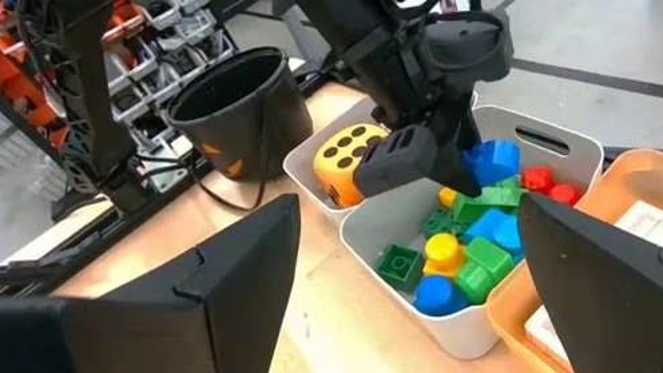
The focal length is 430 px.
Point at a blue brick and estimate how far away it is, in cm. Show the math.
Position in the image: (496, 155)
Endpoints: (469, 169), (518, 152)
Span in pixels = sqrt((518 - 469)^2 + (169 - 152)^2) = 52 px
Real span: about 4.1 cm
Distance = focal length * real span / span in pixels = 430 * 4.1 / 52 = 33.9 cm
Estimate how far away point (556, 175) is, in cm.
38.5
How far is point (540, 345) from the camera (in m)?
0.302
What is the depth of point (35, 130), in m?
2.281
